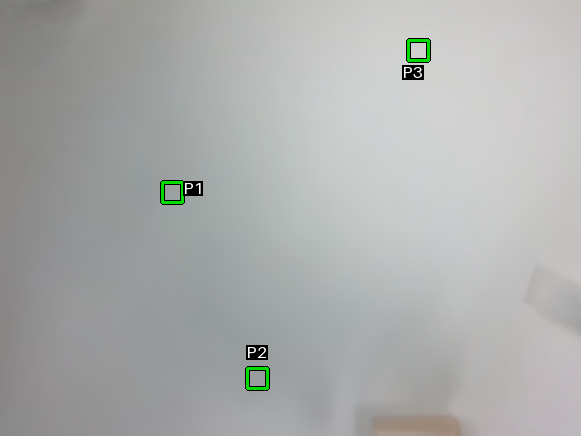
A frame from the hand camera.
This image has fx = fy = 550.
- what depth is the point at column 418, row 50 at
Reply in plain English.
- About 0.196m.
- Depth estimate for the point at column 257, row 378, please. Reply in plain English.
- 0.213m from the camera.
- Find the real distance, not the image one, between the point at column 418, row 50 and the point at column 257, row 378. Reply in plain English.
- About 0.135m, straight-line.
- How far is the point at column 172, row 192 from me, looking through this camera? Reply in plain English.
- Looks like 0.210m.
